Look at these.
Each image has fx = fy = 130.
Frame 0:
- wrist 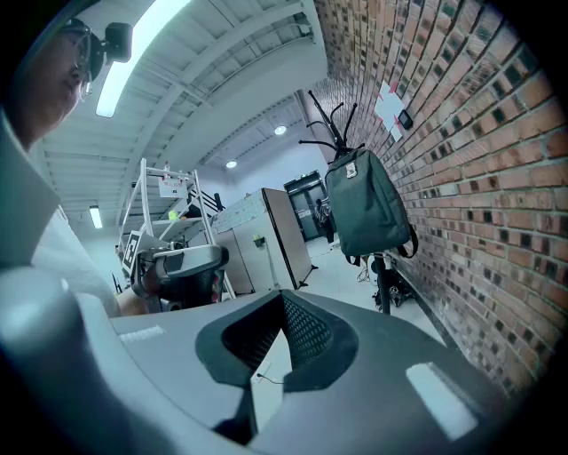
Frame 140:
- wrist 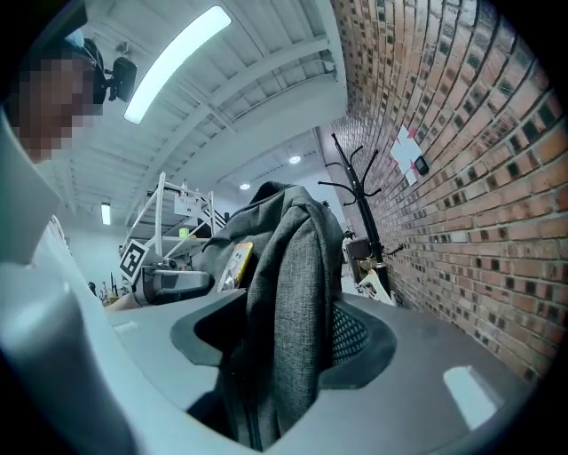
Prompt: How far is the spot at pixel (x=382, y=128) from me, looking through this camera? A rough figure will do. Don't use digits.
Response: seventy-six centimetres

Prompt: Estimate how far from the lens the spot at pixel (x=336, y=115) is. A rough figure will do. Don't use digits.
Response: one hundred twenty-eight centimetres

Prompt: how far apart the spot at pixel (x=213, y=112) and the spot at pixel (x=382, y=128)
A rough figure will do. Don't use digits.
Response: one hundred fifty-eight centimetres

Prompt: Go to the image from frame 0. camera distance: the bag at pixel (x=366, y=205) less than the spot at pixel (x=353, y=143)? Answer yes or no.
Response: yes

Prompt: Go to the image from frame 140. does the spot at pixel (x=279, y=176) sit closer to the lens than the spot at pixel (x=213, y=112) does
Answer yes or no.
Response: no

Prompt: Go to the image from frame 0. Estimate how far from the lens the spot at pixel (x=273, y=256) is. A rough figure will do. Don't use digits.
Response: two hundred sixteen centimetres

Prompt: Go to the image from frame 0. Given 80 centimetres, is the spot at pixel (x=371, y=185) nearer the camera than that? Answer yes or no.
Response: yes

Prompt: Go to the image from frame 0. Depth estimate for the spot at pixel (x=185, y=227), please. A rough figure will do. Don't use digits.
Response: one hundred thirty-three centimetres

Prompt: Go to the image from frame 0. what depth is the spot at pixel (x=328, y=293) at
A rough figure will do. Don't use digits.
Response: one hundred seventy-eight centimetres

